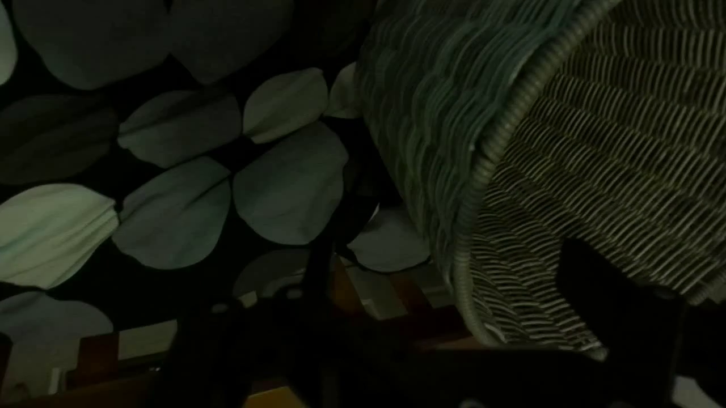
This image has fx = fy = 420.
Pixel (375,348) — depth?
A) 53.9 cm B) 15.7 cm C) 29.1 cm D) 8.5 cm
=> D
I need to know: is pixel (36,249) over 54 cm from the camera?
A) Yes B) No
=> B
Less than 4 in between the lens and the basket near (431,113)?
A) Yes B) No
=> B
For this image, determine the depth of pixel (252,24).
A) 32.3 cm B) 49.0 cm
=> A
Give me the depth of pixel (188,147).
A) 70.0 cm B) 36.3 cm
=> B
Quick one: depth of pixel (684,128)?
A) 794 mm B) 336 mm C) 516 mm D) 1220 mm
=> B
